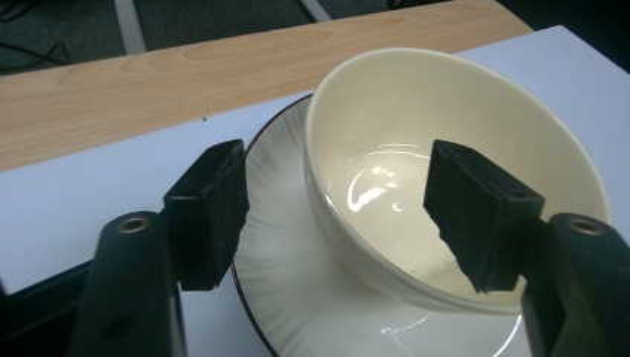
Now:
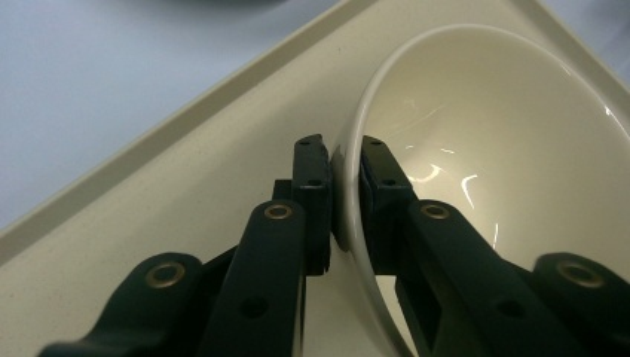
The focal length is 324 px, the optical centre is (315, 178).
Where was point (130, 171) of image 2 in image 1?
out of view
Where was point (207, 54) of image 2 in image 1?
out of view
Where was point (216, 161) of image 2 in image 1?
out of view
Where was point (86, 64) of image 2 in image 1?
out of view
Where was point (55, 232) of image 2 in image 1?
out of view
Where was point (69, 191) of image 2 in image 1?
out of view
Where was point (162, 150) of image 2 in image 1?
out of view
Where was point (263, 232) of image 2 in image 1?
on the gripper
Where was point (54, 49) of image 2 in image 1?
out of view
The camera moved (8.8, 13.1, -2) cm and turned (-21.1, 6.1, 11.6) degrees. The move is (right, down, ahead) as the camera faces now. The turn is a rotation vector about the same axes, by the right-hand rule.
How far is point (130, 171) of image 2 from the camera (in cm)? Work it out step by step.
Match in image 1: out of view, so can't triangulate
Depth: about 15.4 cm
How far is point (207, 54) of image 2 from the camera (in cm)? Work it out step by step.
Match in image 1: out of view, so can't triangulate
Depth: about 18.1 cm
